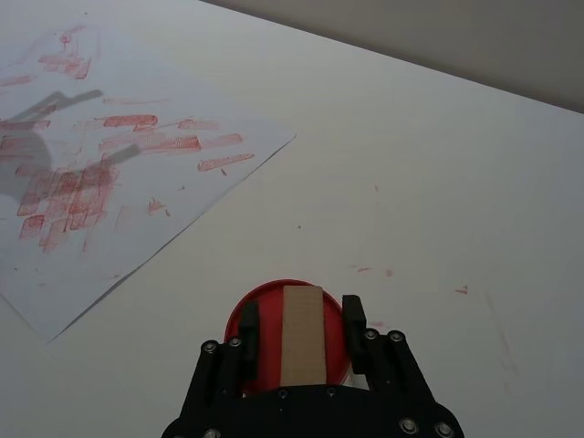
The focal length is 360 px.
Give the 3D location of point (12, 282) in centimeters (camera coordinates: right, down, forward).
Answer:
(-16.2, 3.6, 20.4)

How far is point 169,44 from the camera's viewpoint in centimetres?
35.8

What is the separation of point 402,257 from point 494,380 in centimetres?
7.9

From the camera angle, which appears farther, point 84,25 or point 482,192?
point 84,25

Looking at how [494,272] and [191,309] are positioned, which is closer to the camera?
[191,309]

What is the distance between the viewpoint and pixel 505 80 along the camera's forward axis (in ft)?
1.105

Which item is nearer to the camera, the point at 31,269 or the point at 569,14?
the point at 31,269

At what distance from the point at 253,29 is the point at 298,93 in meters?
0.118

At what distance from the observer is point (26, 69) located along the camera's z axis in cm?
32.7

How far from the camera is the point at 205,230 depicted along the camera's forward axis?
228 mm

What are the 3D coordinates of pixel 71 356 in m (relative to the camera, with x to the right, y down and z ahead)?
(-0.113, 0.070, 0.181)

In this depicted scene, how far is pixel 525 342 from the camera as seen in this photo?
7.56 inches

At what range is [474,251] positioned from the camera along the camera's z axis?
0.228 m

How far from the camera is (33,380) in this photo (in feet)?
0.570

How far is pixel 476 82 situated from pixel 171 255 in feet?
1.071

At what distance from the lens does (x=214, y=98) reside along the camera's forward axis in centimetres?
31.1

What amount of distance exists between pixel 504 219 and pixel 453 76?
0.533ft

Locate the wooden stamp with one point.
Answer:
(301, 332)
